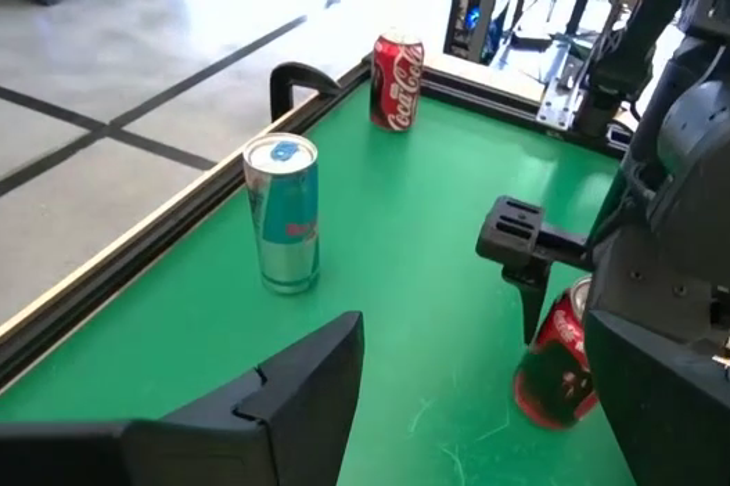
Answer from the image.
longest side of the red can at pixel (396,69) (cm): 13.2
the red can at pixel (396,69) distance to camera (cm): 63.3
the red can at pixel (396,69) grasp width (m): 0.068
